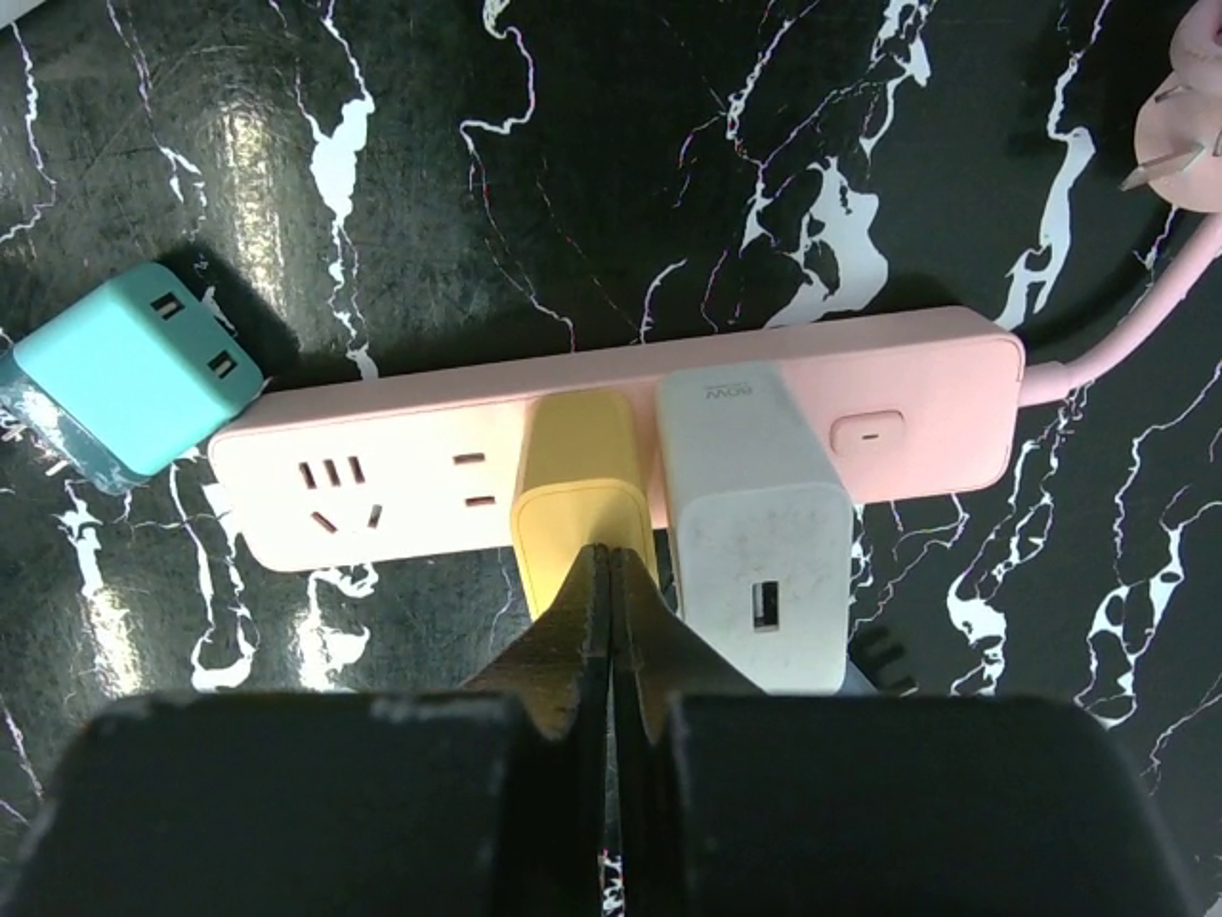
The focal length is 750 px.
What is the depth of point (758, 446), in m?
0.142
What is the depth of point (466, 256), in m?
0.189
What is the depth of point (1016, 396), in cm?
18.3
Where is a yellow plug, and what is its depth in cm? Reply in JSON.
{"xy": [583, 459], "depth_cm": 14.9}
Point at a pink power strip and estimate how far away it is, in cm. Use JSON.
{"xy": [382, 469], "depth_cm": 18.8}
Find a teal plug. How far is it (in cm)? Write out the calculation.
Pixel: (134, 363)
Opposite edges: (44, 439), (215, 316)
Size in the image = √((215 − 44)² + (439 − 316)²) = 211 px
Real size ≈ 5.0 cm
Distance = focal length × real size / size in the image = 750 × 5.0 / 211 = 17.8 cm
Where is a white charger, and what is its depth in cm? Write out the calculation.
Pixel: (755, 516)
Opposite edges: (672, 540), (852, 520)
Size in the image = √((852 − 672)² + (540 − 520)²) = 181 px
Real size ≈ 3.2 cm
Distance = focal length × real size / size in the image = 750 × 3.2 / 181 = 13.3 cm
